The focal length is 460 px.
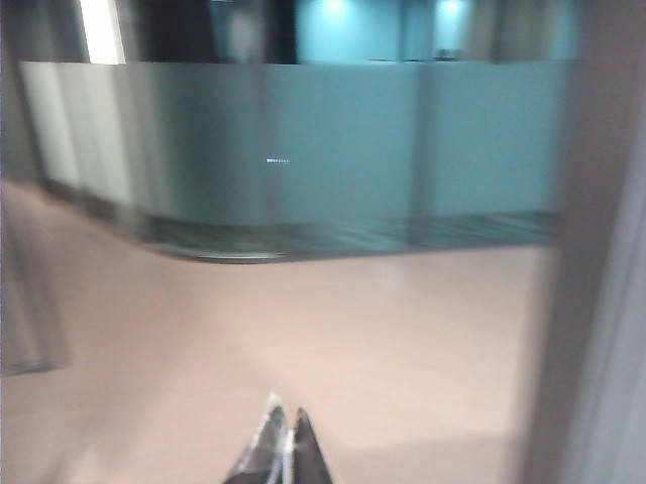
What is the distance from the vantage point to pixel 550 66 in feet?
8.33

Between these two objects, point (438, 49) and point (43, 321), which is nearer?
point (43, 321)

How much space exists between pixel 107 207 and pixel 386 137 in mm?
1880

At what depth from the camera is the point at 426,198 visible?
2.77 m

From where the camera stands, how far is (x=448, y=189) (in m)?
2.77

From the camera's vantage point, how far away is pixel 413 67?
2.43 m

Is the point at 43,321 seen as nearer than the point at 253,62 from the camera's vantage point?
Yes

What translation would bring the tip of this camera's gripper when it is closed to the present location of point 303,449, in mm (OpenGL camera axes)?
(4, 1, 12)

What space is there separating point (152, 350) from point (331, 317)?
0.80 m

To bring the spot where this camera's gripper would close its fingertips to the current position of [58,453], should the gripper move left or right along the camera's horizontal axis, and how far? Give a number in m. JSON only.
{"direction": "left", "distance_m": 0.821}

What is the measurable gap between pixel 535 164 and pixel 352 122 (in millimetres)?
1170

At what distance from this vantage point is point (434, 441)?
149.1 centimetres

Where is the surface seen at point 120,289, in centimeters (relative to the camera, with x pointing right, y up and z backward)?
(-110.1, -24.4, -240.2)

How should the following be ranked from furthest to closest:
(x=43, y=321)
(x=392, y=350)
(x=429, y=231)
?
(x=429, y=231) → (x=392, y=350) → (x=43, y=321)

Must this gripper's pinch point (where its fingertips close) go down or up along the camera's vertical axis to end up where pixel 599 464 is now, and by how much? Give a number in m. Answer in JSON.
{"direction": "down", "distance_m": 0.186}

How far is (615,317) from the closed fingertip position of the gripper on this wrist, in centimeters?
39.1

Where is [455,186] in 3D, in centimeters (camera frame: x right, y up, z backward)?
(74.9, 34.6, -276.7)

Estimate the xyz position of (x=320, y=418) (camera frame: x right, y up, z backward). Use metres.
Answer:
(-0.038, -0.604, -1.577)

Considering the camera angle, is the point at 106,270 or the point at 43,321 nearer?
the point at 43,321

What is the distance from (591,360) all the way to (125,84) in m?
2.54

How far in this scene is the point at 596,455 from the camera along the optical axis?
45.6 cm

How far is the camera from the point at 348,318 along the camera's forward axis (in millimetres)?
2176

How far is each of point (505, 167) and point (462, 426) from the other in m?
1.73

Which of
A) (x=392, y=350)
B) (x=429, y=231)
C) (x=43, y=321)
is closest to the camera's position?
(x=43, y=321)

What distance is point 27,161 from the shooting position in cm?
336.0

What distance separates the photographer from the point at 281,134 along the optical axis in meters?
2.47

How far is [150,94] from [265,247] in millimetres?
1025
